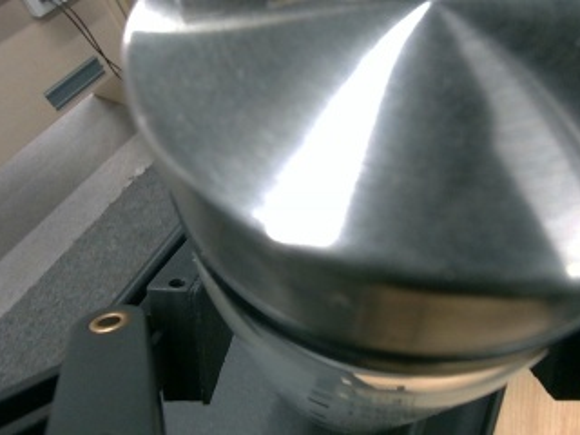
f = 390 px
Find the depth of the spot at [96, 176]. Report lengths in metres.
1.73m.
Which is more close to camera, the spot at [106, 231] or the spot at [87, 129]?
The spot at [106, 231].
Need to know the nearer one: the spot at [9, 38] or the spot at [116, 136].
The spot at [9, 38].
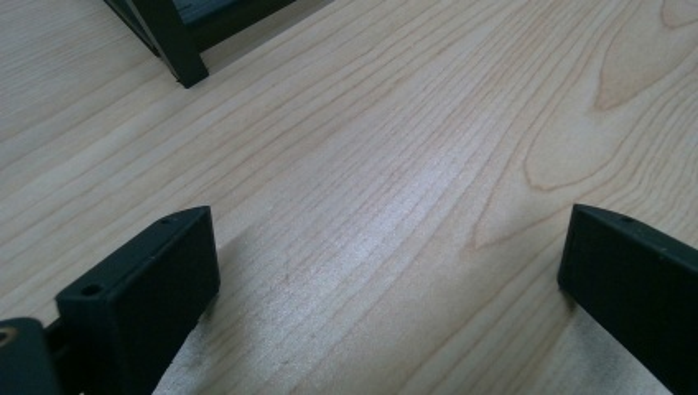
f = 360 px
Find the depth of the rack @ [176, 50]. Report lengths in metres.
0.09m.
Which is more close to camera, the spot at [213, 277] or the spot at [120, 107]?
The spot at [213, 277].
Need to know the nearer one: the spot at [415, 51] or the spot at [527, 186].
The spot at [527, 186].
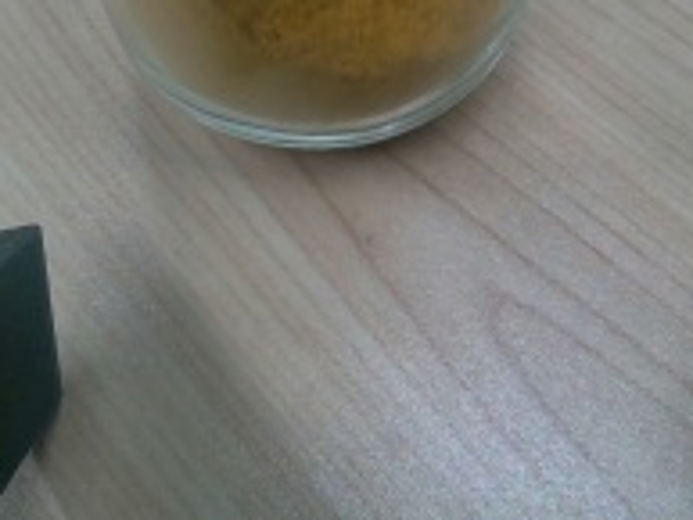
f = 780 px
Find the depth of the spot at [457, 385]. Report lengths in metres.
0.10m.
